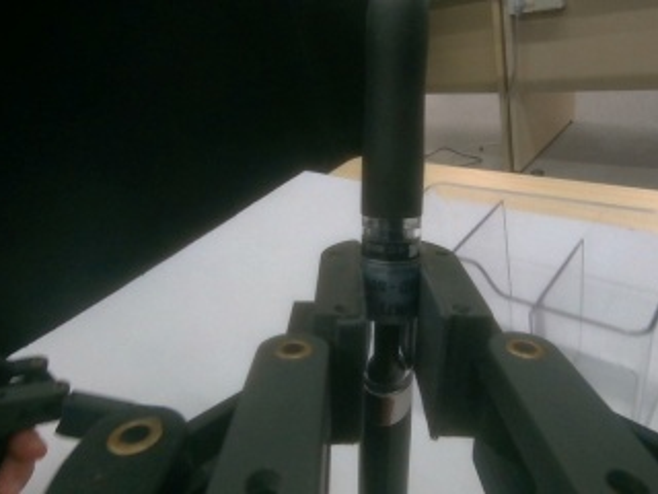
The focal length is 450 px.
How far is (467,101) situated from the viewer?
8.441 feet

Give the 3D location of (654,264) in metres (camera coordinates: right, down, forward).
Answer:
(0.143, 0.008, 0.189)

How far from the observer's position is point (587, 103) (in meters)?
2.15

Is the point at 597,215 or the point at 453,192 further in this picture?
the point at 453,192

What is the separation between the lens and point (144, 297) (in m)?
0.45

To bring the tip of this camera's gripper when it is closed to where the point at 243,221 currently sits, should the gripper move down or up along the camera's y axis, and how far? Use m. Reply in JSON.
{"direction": "up", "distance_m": 0.037}

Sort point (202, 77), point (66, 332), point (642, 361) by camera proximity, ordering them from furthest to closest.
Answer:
point (202, 77) → point (66, 332) → point (642, 361)

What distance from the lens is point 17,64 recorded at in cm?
70.7

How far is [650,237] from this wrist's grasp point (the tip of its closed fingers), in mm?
148

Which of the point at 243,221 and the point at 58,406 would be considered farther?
the point at 243,221

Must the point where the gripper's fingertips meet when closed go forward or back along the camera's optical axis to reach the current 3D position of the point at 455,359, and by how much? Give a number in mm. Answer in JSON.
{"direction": "back", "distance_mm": 38}

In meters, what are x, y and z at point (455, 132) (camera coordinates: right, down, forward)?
(0.650, -0.585, 2.268)

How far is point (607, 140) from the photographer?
1.82 m

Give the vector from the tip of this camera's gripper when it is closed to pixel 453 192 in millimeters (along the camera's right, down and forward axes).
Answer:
(58, -38, 140)

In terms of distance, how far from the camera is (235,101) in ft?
3.21

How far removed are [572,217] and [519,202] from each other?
27 mm

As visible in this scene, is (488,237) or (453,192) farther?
(453,192)

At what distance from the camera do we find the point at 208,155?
947 mm

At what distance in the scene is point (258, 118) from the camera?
1023 mm

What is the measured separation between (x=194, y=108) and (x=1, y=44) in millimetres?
316

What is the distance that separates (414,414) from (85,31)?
825mm

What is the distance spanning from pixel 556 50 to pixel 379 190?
1676 mm

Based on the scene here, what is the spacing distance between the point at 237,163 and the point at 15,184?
41.4 centimetres

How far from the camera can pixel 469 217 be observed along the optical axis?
253 millimetres

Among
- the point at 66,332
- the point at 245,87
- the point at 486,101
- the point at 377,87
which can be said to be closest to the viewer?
the point at 377,87

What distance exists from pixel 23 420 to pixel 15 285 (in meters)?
0.66

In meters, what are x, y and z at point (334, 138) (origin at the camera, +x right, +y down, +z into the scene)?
(0.016, -0.293, 1.217)
